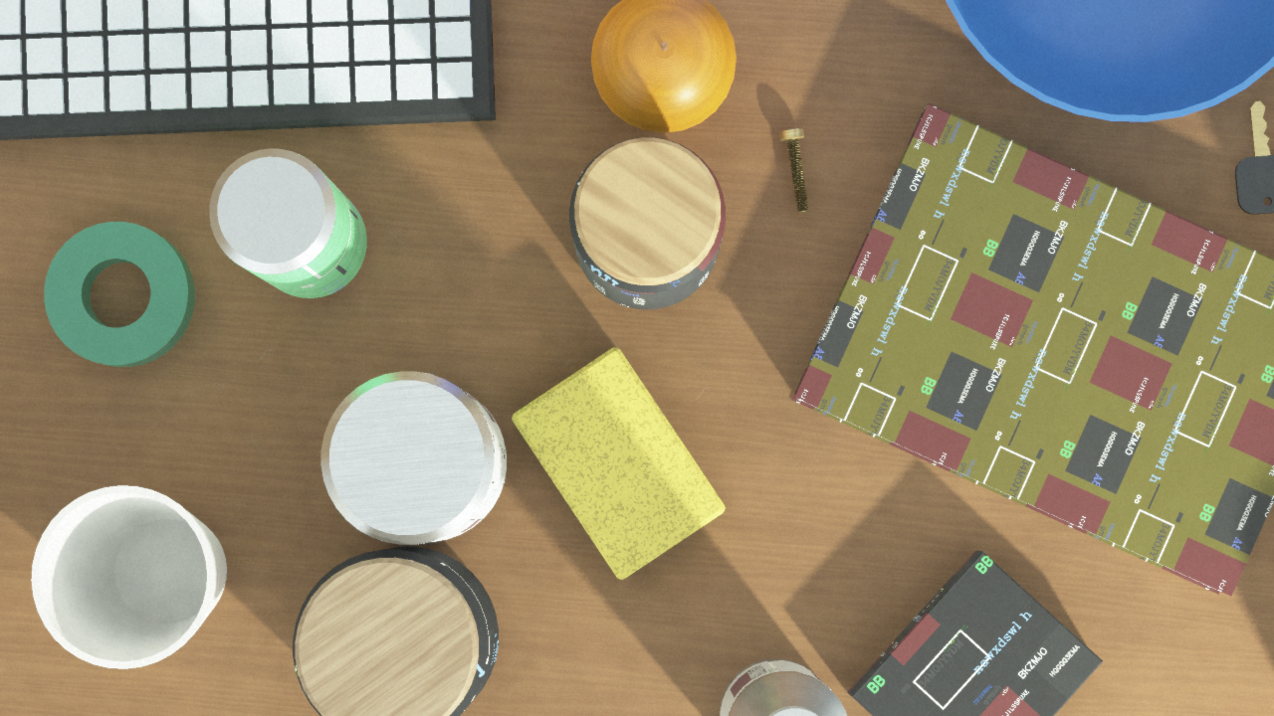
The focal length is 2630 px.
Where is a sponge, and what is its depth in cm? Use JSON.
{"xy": [618, 462], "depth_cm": 119.6}
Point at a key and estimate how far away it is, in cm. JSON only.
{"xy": [1256, 169], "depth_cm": 122.9}
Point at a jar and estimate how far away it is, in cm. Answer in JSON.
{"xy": [647, 222], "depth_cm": 111.1}
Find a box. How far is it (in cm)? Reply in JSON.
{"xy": [977, 653], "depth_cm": 119.4}
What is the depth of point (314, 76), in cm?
122.1
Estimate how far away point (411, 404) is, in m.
1.116
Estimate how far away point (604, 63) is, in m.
1.186
